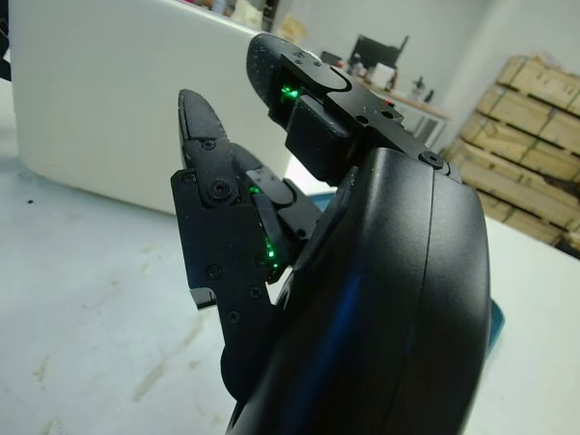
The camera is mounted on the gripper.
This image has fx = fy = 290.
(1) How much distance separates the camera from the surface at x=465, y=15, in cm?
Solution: The camera is 260.8 cm from the surface at x=465, y=15.
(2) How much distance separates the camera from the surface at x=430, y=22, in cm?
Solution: The camera is 273.3 cm from the surface at x=430, y=22.
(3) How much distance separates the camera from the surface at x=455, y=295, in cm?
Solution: The camera is 5.5 cm from the surface at x=455, y=295.
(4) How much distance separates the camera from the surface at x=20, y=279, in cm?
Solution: The camera is 17.3 cm from the surface at x=20, y=279.
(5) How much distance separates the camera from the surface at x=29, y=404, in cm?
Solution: The camera is 12.8 cm from the surface at x=29, y=404.
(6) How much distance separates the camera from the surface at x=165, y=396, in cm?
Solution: The camera is 15.2 cm from the surface at x=165, y=396.
